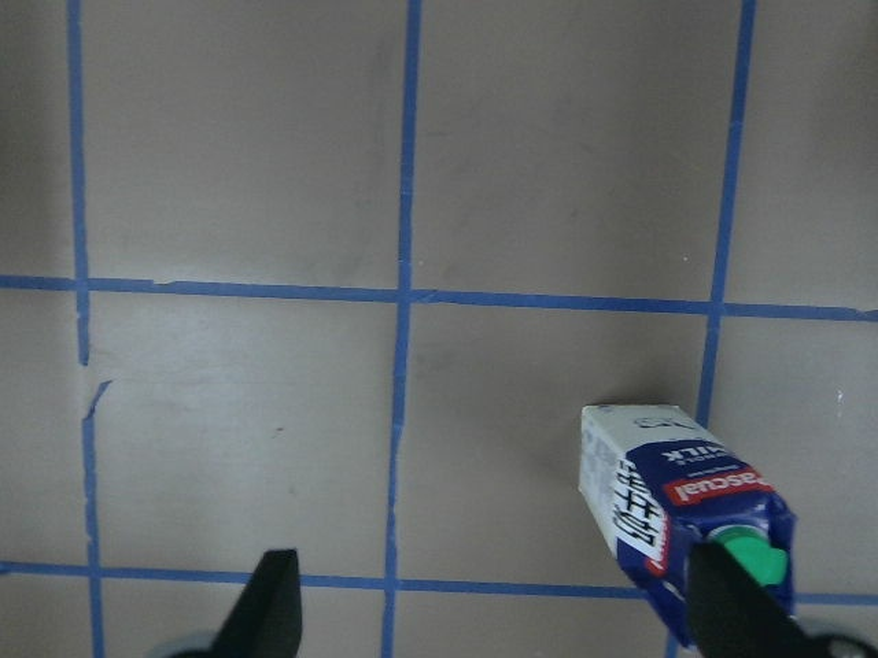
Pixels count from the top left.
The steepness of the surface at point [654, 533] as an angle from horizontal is 83°.
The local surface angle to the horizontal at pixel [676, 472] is 84°.
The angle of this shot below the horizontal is 80°.
